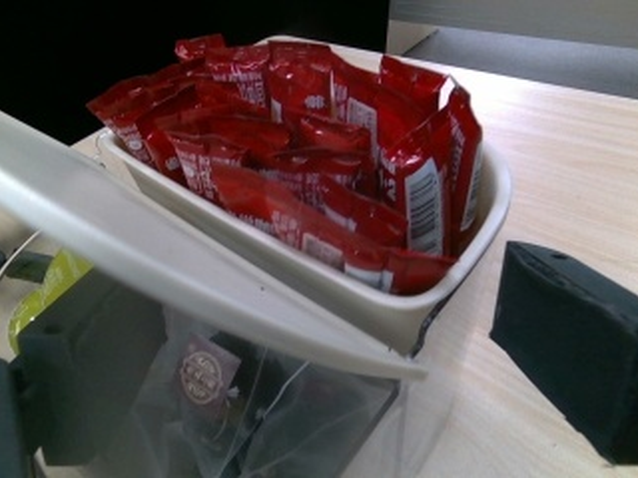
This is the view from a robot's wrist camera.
Given the spot at (182,429) and the sachet tray seen at (429,299), return the one closer to the camera.
=> the sachet tray seen at (429,299)
Quick one: depth of the spot at (429,108)?
=> ~13.2 centimeters
What is the distance between the sachet tray seen at (429,299) and the spot at (397,226), measured point to point?
=> ~2.0 centimeters
Which one's further back, the spot at (226,345) or the spot at (397,226)?
=> the spot at (226,345)
The spot at (162,186) is it farther from camera than the spot at (585,359)? Return a boolean.
=> true
